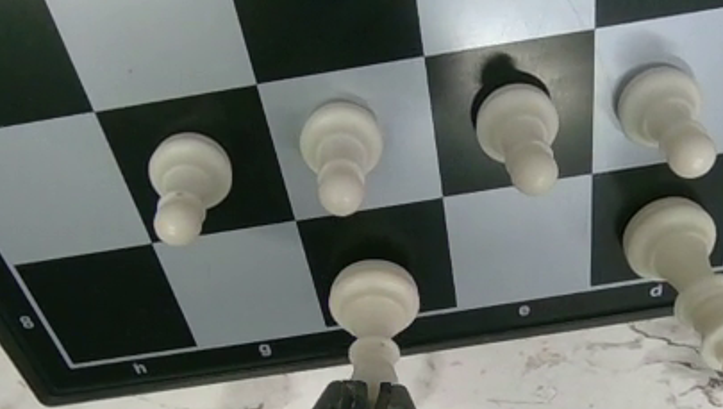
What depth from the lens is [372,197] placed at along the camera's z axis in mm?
163

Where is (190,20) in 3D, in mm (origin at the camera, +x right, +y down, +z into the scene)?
(-30, -32, 142)

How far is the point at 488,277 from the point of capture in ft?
0.578

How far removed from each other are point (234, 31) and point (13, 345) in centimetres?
9.8

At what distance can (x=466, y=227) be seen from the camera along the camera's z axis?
0.168m

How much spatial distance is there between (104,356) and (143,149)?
0.197 feet

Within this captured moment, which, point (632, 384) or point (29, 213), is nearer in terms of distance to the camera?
point (29, 213)

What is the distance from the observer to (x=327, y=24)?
0.143 metres

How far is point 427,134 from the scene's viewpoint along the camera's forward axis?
0.156 m

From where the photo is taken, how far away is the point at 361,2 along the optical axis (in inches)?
5.53

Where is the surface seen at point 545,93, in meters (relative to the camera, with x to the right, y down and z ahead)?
(0.035, -0.021, 0.149)

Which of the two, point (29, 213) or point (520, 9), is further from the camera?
point (29, 213)

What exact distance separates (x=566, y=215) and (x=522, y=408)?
85 mm

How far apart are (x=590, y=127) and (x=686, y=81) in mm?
20

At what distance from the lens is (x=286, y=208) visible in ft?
0.539

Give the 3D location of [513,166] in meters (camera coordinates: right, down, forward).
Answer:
(0.027, -0.006, 0.139)

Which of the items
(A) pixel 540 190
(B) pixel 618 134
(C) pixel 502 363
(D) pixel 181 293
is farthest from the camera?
(C) pixel 502 363

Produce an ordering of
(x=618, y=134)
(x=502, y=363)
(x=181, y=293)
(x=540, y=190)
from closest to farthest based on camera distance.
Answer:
(x=540, y=190) < (x=618, y=134) < (x=181, y=293) < (x=502, y=363)

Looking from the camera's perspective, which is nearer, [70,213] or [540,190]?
[540,190]

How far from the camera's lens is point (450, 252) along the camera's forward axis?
17.2 cm

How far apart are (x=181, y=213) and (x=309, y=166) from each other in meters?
0.027

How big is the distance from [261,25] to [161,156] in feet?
0.104

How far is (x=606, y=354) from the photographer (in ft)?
0.706
